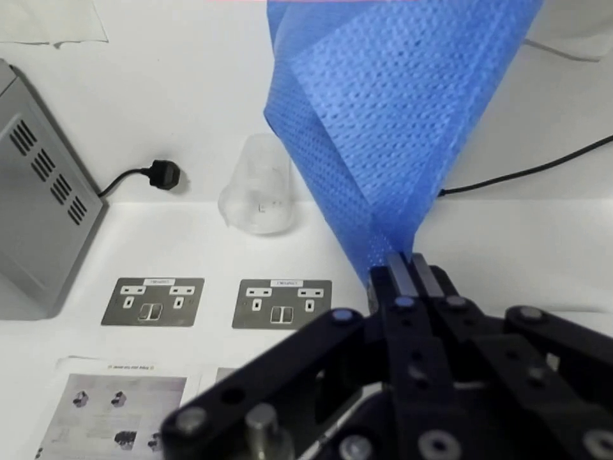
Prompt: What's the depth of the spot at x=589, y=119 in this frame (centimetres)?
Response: roughly 60.2 cm

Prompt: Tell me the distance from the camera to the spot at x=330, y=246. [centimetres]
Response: roughly 71.9 cm

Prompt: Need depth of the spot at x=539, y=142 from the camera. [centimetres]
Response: roughly 63.9 cm

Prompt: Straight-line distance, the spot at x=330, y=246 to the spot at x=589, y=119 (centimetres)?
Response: roughly 41.7 cm

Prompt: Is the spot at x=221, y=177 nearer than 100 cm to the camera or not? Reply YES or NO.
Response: YES

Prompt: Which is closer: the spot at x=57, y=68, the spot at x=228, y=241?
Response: the spot at x=57, y=68

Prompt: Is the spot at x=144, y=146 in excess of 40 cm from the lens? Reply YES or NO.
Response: YES

